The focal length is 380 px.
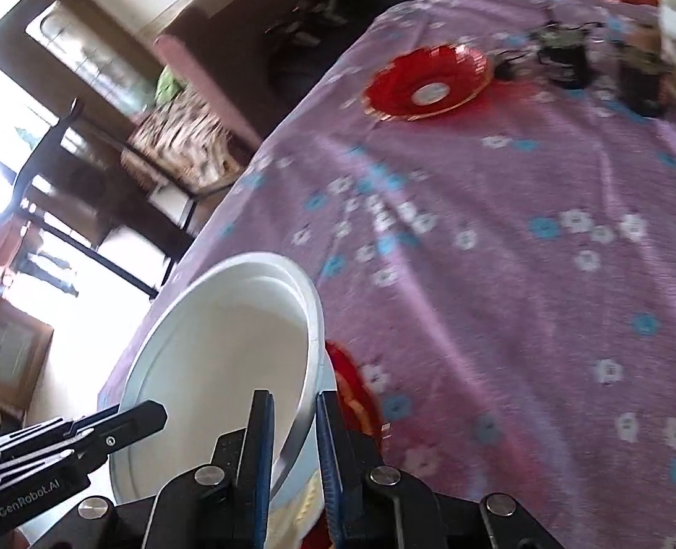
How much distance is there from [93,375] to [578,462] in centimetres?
227.7

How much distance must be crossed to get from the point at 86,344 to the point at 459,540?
257.4 cm

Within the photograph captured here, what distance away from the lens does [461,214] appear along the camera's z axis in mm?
309

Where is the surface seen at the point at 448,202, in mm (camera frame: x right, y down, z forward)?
(98, -64, 321)

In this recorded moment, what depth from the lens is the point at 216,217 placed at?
1.552 ft

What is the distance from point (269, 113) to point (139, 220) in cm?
76.0

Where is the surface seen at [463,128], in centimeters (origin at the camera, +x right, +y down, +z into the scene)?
(13.2, -15.1, 35.8)

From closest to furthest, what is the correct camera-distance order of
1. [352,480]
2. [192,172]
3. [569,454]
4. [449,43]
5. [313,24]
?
[352,480]
[569,454]
[449,43]
[313,24]
[192,172]

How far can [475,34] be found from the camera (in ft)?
1.465

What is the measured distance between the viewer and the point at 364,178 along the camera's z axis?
0.387 meters

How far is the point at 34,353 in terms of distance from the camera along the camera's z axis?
2.292 m

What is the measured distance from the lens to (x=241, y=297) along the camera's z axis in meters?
0.196

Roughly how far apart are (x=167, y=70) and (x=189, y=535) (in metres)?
3.094

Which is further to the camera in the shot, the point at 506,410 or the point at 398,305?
the point at 398,305

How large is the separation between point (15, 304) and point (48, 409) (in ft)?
3.533

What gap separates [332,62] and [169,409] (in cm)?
132.0

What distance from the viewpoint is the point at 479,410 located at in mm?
224

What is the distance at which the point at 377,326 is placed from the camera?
295 mm

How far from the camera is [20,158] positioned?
7.005 feet

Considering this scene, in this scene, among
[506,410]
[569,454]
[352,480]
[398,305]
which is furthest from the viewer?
[398,305]

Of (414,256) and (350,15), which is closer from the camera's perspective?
(414,256)

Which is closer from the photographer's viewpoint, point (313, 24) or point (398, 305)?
point (398, 305)

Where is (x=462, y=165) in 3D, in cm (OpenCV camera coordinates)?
(11.8, -10.2, 33.4)
